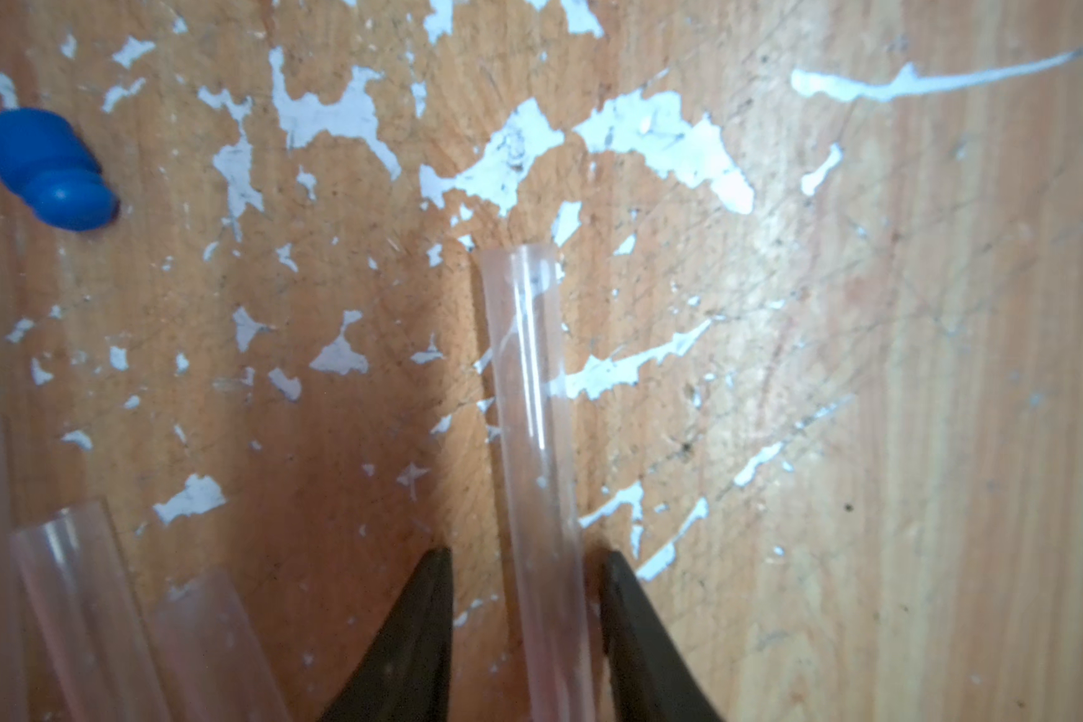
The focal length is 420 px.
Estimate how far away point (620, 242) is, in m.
0.089
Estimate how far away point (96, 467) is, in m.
0.105
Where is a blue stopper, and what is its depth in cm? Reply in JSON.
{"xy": [69, 198], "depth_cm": 8.9}
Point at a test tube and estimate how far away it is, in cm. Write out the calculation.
Position in the image: (520, 283)
Edge pixels: (505, 488), (574, 482)
Size in pixels = sqrt((574 - 505)^2 + (488 - 482)^2) = 69 px
Real size ≈ 1.6 cm
Depth = focal length * real size / size in pixels = 420 * 1.6 / 69 = 9.7 cm
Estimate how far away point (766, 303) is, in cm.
8.7
